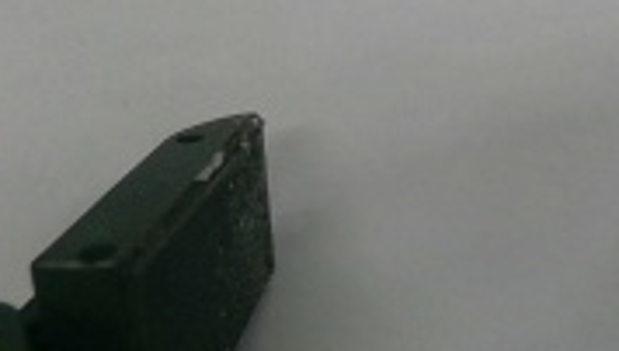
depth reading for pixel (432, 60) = 122 mm
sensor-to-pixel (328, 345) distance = 107 mm
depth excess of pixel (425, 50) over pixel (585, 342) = 23 mm
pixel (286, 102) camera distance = 124 mm
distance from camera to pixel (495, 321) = 104 mm
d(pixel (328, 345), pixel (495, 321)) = 23 mm
